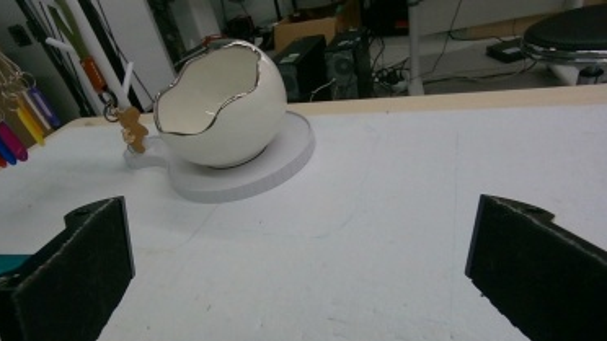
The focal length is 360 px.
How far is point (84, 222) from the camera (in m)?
0.075
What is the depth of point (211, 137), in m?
0.310
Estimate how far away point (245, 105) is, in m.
0.303
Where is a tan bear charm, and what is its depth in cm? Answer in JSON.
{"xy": [134, 131], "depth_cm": 43.0}
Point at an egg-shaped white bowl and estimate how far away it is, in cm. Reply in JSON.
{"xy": [204, 110], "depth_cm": 40.2}
